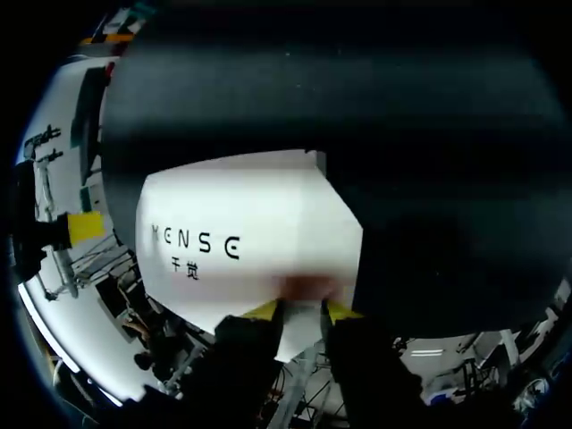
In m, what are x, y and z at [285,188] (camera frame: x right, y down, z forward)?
(-0.008, -0.025, 0.113)

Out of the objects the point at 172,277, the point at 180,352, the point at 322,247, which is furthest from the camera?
the point at 180,352

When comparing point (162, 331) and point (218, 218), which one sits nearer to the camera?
point (218, 218)

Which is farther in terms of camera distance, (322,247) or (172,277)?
(172,277)

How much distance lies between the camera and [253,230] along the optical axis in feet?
0.402

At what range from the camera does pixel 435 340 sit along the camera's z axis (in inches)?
39.86

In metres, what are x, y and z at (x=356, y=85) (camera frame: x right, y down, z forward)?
(0.043, -0.108, 0.105)

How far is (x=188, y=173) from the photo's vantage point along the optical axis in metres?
0.135

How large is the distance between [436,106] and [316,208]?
0.124 m

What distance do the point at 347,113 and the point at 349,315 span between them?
0.440 ft

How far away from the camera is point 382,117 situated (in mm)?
109

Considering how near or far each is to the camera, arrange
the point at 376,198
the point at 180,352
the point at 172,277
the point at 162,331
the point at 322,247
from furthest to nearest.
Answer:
the point at 180,352 > the point at 162,331 > the point at 172,277 > the point at 376,198 > the point at 322,247

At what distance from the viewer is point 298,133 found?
13.5 cm

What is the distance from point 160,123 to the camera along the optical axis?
18.0 cm

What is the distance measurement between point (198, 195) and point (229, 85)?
0.115 m

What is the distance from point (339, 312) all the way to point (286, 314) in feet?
0.156

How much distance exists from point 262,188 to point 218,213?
4.0 cm

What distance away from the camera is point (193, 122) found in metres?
0.162

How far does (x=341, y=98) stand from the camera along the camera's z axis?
0.113 meters

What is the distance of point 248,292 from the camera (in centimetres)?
13.1

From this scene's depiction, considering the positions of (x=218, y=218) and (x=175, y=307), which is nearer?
(x=218, y=218)

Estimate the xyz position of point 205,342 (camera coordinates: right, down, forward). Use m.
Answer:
(-1.456, 1.756, 2.250)

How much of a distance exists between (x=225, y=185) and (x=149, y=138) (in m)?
0.225
